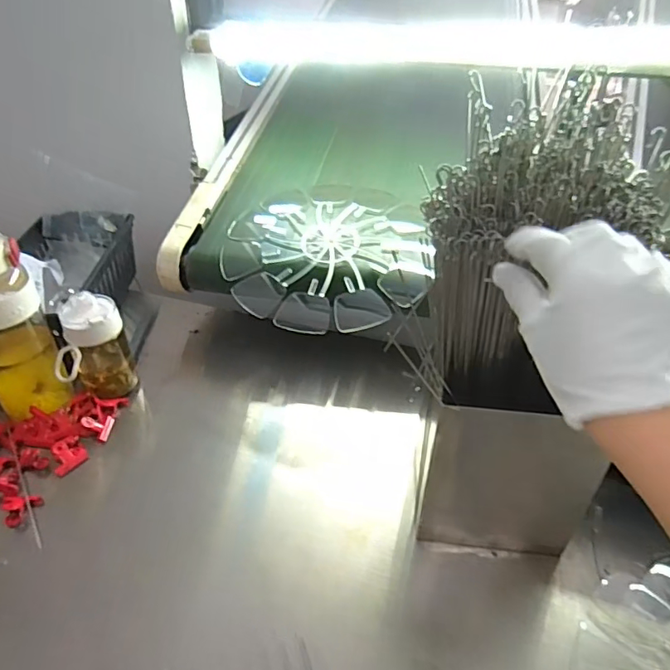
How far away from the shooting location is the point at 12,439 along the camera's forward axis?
63.6 cm

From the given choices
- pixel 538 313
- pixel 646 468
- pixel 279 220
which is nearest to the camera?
pixel 646 468

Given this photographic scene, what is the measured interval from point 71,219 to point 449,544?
81.4 cm

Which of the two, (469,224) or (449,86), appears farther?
(449,86)

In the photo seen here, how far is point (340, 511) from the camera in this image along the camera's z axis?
58.0cm

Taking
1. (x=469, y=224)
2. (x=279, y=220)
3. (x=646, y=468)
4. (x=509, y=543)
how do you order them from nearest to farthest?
(x=646, y=468)
(x=469, y=224)
(x=509, y=543)
(x=279, y=220)

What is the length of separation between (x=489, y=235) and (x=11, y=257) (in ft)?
1.702

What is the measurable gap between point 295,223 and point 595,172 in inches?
18.68

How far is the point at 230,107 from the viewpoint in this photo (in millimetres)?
1019

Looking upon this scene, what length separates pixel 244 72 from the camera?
0.803m

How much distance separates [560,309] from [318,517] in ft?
1.328

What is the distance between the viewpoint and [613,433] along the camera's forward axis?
0.266 metres

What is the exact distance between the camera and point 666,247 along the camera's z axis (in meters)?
0.420

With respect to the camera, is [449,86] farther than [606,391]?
Yes

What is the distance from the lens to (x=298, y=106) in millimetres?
982

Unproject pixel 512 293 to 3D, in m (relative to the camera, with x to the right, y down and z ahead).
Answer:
(0.115, -0.027, 0.329)

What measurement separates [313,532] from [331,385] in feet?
1.251

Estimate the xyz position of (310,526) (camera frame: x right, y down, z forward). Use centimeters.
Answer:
(-2.8, 21.5, 57.0)

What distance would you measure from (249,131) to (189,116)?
0.366 ft

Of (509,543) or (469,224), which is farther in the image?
(509,543)

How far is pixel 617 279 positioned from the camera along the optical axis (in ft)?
0.886

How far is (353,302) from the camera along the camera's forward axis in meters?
0.685

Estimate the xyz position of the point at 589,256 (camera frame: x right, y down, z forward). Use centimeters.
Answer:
(14.0, -4.3, 27.8)
